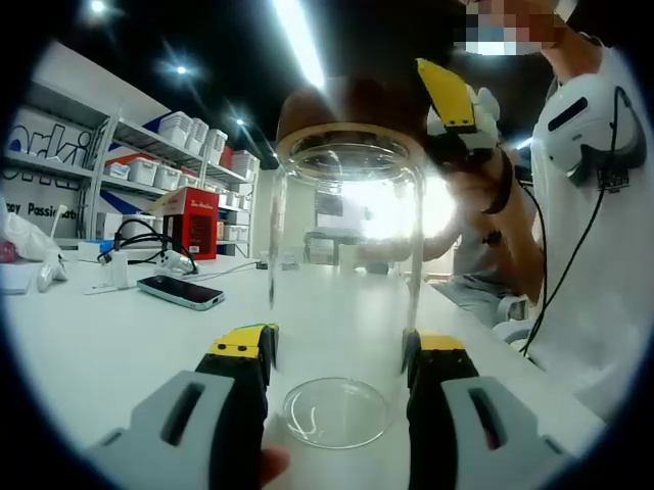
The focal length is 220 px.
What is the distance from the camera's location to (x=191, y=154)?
85.33 inches

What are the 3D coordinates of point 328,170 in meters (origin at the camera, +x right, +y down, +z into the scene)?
(-0.002, -0.028, 0.084)

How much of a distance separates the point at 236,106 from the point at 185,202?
10.944 ft

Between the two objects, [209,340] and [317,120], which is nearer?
[317,120]

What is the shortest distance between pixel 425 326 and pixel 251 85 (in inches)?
136.58

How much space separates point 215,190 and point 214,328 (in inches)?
121.57

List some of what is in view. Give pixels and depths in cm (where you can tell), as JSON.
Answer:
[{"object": "red box", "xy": [194, 219], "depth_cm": 66.4}, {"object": "round brown lid", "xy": [341, 102], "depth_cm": 7.3}, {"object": "white table", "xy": [123, 347]}, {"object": "clear glass coffee can", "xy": [345, 255]}, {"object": "phone", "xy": [181, 293], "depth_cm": 26.2}]

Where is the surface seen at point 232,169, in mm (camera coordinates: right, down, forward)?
(-1918, -1318, 3626)

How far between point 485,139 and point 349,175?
0.130m

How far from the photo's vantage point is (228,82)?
2251 millimetres

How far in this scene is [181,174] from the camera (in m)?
1.952

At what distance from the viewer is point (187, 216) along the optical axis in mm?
635

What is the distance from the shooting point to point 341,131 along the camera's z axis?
0.253 ft

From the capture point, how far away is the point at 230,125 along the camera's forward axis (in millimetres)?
3145

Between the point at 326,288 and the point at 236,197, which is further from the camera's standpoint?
the point at 236,197

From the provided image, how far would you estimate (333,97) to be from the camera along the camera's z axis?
0.240 feet

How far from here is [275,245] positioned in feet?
0.317
